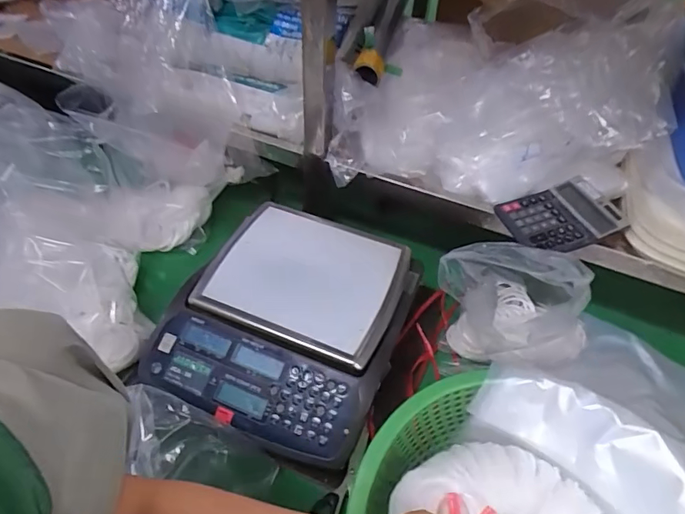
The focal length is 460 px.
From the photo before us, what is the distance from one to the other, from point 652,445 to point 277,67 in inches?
33.19

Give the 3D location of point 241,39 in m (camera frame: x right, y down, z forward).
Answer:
(-0.189, -0.406, 0.853)

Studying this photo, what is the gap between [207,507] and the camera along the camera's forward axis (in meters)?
0.36

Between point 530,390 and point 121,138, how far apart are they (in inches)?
30.20

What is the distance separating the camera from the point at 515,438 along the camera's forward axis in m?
0.62

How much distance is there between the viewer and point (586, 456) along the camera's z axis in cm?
59.6

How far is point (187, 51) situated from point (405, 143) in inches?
19.20

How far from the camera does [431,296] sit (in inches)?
32.80

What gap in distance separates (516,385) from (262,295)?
1.521ft

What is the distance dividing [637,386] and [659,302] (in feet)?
1.37

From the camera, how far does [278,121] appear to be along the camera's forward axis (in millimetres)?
862

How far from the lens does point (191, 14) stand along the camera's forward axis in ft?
2.77

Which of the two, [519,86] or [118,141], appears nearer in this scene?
[519,86]

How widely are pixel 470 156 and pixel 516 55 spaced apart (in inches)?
6.58

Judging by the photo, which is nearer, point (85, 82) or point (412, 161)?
point (412, 161)

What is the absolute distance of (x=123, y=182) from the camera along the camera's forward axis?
895 millimetres

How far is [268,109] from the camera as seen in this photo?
0.86 metres

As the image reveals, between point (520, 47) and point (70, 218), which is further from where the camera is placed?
point (70, 218)

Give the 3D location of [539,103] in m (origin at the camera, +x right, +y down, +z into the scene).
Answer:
(0.312, -0.244, 0.726)

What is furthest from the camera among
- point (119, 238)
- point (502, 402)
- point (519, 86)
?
point (119, 238)

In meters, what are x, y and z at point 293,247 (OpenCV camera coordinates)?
(-0.088, -0.017, 0.827)

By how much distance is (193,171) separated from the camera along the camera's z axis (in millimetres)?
870

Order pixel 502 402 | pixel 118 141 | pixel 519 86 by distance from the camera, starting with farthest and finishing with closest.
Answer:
pixel 118 141
pixel 519 86
pixel 502 402
